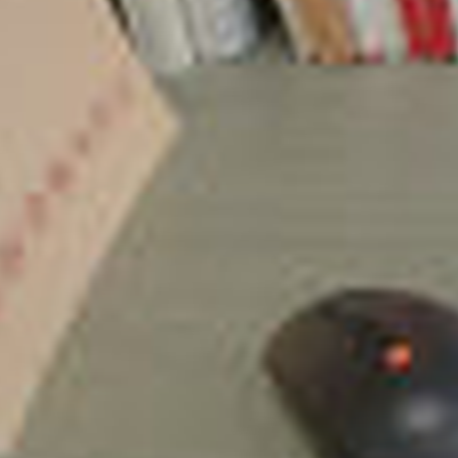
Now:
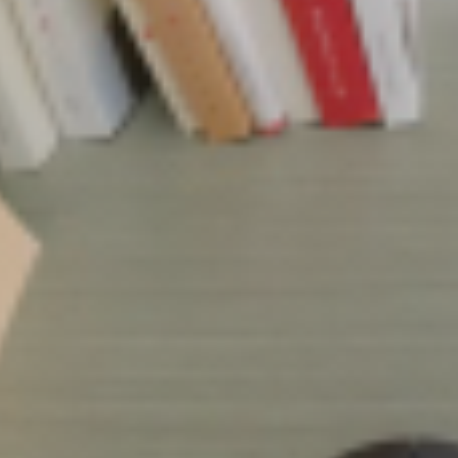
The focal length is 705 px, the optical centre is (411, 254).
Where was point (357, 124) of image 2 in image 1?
[438, 56]
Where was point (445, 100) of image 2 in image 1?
out of view
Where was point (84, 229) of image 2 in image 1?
[216, 116]
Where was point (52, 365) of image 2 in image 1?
[187, 199]
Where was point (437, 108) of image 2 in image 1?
out of view
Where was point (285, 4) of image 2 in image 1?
out of view
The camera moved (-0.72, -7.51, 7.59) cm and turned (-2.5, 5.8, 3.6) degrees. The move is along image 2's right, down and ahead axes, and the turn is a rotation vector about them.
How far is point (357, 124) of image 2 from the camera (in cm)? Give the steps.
Match in image 1: (438, 56)
Lens distortion: too large to triangulate
Estimated depth ≈ 33.5 cm
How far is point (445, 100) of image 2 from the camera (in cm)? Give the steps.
Match in image 1: out of view, so can't triangulate
Estimated depth ≈ 35.6 cm
